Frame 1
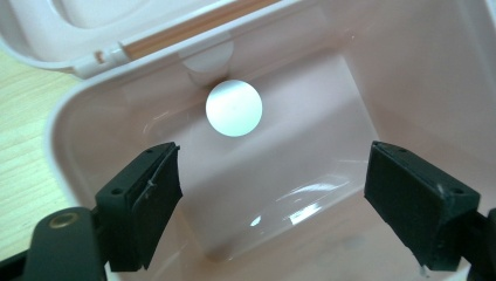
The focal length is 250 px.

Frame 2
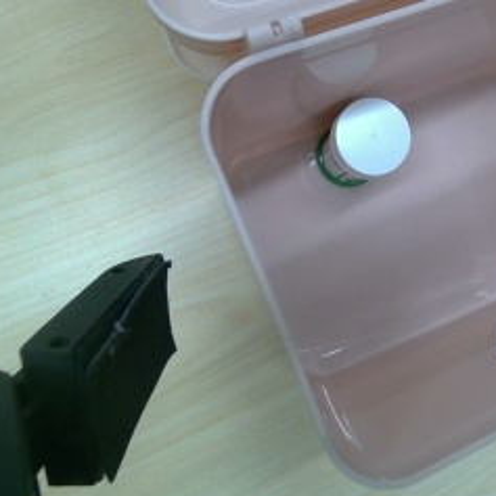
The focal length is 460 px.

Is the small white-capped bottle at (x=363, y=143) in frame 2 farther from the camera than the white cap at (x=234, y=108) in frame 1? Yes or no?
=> yes
